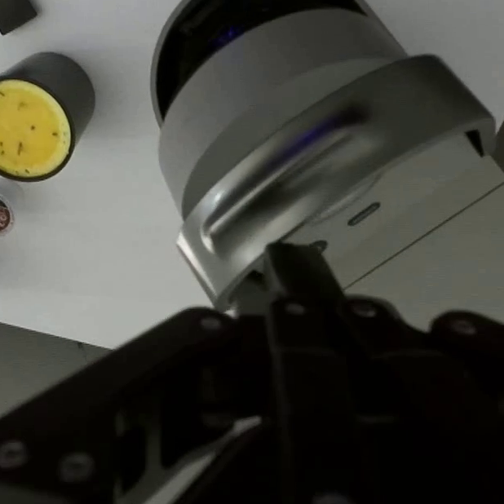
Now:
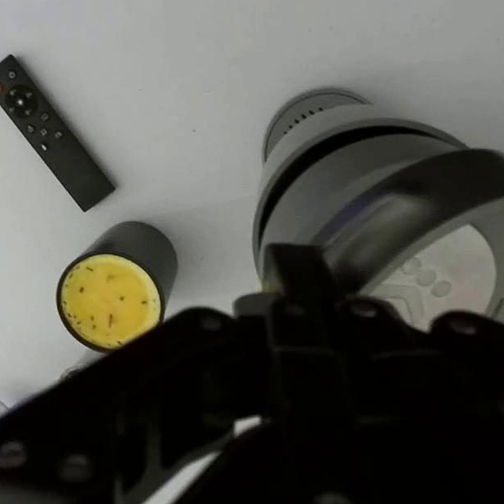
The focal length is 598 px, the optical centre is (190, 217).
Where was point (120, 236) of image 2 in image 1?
[37, 65]
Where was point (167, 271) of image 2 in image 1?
[82, 106]
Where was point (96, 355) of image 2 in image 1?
[5, 183]
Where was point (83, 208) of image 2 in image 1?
[2, 31]
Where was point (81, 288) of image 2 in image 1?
out of view
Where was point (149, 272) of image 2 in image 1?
[62, 105]
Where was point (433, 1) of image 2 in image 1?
out of view
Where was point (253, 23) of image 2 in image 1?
out of view
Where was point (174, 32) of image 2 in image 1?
out of view
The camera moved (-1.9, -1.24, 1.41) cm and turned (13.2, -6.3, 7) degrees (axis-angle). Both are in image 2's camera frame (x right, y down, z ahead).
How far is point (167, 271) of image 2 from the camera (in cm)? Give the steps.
In image 1: (82, 106)
Lens distortion: small
With the camera's turn undone = (82, 106) rotated by (-13.2, 6.3, -7) degrees = (146, 255)
Disparity in x = 146 − 167 = -21 px
Pixels from centre = 146 − 190 = -44 px
Depth = (focal length × move right − pixels from centre × move ahead) / disparity = (598 × (-1.9) − (-44) × 1.41) / (-21) = (-1136.2 − (-62.04)) / (-21) = -1074.16 / (-21) = 51.2 cm
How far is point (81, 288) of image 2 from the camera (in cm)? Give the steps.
In image 1: out of view, so can't triangulate
Estimated depth ≈ 48.5 cm
